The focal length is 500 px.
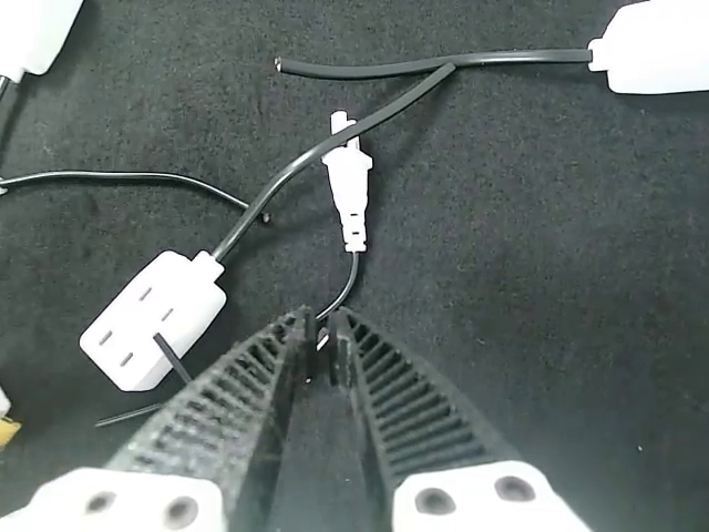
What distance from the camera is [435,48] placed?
0.695 feet

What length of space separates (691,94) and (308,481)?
20.4 centimetres

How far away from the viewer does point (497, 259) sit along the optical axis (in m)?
0.189

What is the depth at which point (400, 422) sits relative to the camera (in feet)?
0.310

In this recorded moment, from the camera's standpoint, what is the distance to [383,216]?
199mm

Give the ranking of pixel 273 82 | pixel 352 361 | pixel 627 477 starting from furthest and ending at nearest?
1. pixel 273 82
2. pixel 627 477
3. pixel 352 361

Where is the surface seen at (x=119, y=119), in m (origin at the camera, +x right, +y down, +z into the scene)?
(-0.103, -0.062, 0.227)

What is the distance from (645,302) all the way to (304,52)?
16.8 centimetres

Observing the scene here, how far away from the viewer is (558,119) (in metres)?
0.197

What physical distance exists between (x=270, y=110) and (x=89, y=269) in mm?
102

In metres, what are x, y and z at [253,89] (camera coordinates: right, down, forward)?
(-0.042, -0.073, 0.220)

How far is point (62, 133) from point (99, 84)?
0.091 ft

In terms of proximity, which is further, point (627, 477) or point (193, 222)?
point (193, 222)

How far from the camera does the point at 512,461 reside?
3.29 inches

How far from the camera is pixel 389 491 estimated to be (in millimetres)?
80

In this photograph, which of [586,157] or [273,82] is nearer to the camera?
[586,157]

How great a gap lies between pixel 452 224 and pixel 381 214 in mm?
28

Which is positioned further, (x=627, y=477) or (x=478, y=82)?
(x=478, y=82)

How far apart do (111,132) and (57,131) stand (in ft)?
0.089

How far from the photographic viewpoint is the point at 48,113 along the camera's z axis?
233mm

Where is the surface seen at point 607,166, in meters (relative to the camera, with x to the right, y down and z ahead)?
(0.098, -0.034, 0.191)

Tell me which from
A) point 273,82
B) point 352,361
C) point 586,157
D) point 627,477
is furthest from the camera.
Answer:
point 273,82

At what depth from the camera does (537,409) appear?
17.6 centimetres
